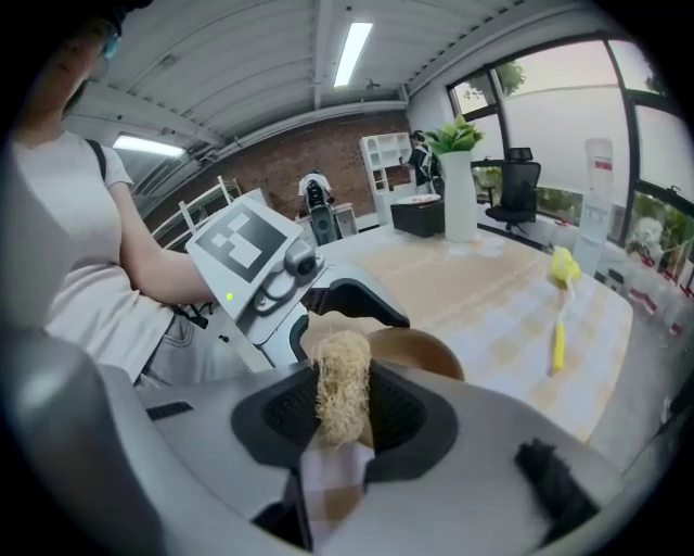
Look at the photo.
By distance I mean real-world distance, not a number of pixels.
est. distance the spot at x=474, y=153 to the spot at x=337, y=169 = 2.60 metres.
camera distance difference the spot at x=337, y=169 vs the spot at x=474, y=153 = 1.00 metres.
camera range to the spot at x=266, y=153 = 2.56 metres.
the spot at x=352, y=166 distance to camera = 3.00 metres.
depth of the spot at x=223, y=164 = 2.43 metres.
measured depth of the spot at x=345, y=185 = 3.16 metres.
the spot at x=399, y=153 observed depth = 2.81 metres.
